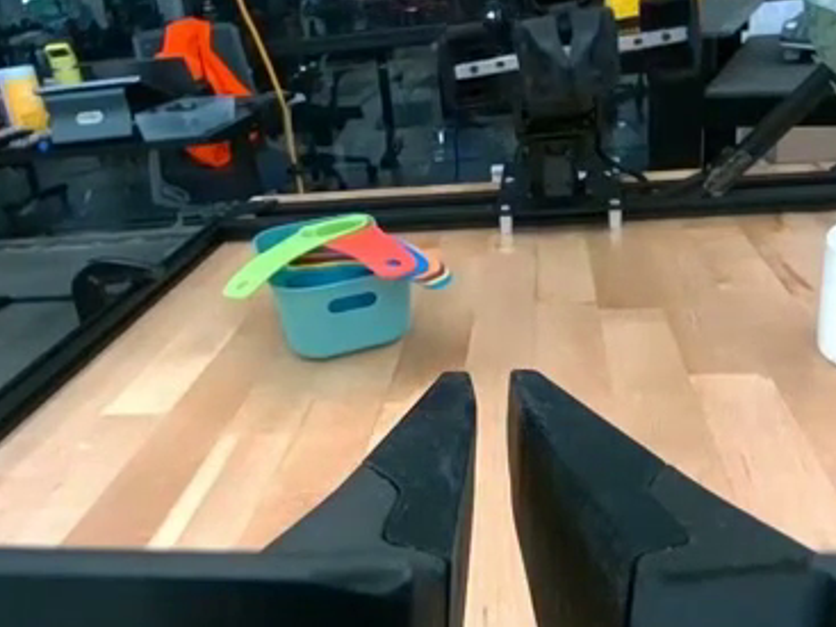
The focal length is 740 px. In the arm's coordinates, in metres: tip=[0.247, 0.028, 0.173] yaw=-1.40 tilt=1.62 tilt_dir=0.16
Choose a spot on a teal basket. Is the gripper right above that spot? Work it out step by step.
Teal basket: at (349, 320)
Where the gripper would land: below the picture
Offset right in the picture: about -0.066 m
Offset up in the picture: about 0.375 m
Picture right, in the arm's axes = (cos(yaw), sin(yaw)) = (cos(-1.40), sin(-1.40)) = (0.170, -0.985)
Picture up, in the arm's axes = (-sin(yaw), cos(yaw)) = (0.985, 0.170)
Move = offset right * picture right + offset up * picture up = -0.066 * (0.170, -0.985) + 0.375 * (0.985, 0.170) = (0.358, 0.129) m
Target = tip + move = (0.247, 0.028) + (0.358, 0.129) = (0.605, 0.157) m
Length of the move = sqrt(0.358^2 + 0.129^2) = 0.381 m
Lined up (within 0.02 m)? 0.381 >= 0.02, so no
